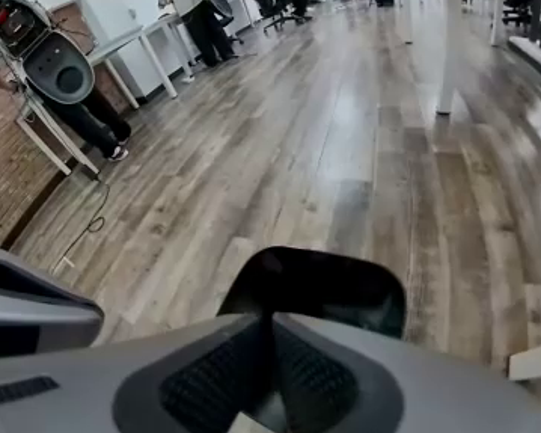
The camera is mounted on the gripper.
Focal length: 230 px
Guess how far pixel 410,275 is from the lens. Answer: roughly 48 centimeters
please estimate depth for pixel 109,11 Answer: roughly 150 centimeters
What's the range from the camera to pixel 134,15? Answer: roughly 179 centimeters
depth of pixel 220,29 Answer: roughly 204 centimeters
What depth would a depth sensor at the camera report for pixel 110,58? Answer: roughly 183 centimeters
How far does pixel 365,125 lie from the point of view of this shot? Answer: roughly 84 centimeters
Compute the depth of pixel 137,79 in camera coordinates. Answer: roughly 207 centimeters
